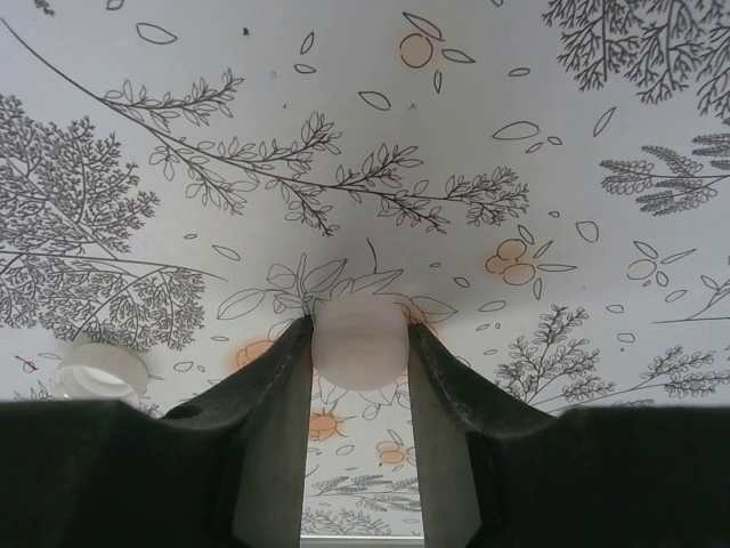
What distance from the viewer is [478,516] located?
0.205 ft

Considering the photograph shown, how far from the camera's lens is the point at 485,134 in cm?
11.2

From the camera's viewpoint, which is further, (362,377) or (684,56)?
(362,377)

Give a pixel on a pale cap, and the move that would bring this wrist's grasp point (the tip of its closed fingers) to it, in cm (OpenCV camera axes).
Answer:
[362,340], offset (0.0, 0.2, -0.9)

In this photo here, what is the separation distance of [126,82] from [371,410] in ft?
0.452

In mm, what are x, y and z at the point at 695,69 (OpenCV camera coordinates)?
(75, -47, 102)

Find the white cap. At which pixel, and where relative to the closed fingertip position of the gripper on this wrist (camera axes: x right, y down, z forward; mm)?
[103,371], offset (-89, 15, 3)

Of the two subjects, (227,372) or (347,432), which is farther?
(347,432)

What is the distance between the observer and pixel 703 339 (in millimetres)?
153

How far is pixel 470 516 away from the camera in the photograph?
0.065 metres

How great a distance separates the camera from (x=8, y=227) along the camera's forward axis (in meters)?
0.131

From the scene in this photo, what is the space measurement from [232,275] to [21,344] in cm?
8.9

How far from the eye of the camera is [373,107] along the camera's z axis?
109 millimetres

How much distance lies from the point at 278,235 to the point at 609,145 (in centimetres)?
9.2

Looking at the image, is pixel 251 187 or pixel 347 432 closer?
pixel 251 187

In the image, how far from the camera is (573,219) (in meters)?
0.126

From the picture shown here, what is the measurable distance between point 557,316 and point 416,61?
0.306 feet

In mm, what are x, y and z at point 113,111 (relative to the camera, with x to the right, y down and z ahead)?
(-63, -40, 110)

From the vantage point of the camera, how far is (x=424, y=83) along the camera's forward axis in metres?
0.105
